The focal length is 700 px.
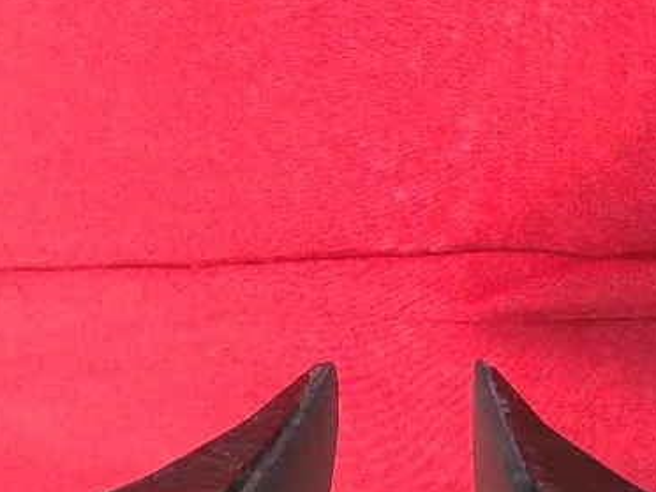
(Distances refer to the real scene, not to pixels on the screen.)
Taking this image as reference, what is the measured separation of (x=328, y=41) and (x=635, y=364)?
0.11 m

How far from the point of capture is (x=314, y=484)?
0.404 feet

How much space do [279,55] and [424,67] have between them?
0.128ft

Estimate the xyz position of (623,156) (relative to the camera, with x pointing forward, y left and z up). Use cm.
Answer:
(15.3, -6.7, 2.1)

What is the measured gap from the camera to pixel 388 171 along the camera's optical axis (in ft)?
0.59

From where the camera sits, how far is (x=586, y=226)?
161mm

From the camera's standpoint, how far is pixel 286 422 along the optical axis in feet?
0.36

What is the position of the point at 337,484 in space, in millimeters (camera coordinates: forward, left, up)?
(214, -3, -75)

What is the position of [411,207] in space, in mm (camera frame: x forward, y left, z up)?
(179, -22, 10)

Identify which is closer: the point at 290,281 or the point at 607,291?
the point at 607,291

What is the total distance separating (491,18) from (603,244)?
0.06 meters

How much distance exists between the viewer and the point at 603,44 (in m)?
0.15

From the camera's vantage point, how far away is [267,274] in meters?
0.20

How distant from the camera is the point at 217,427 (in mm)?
230

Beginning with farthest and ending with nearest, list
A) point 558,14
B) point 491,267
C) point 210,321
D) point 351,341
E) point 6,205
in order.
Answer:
point 6,205, point 210,321, point 351,341, point 491,267, point 558,14

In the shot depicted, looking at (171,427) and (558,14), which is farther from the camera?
(171,427)

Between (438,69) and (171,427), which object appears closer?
(438,69)

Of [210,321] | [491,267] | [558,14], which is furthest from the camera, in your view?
[210,321]

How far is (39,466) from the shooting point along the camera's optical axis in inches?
10.70

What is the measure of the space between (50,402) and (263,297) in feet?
0.35

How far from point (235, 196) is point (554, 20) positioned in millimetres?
98

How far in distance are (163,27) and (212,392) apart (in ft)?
0.36

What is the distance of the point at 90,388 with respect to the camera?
25.0 cm
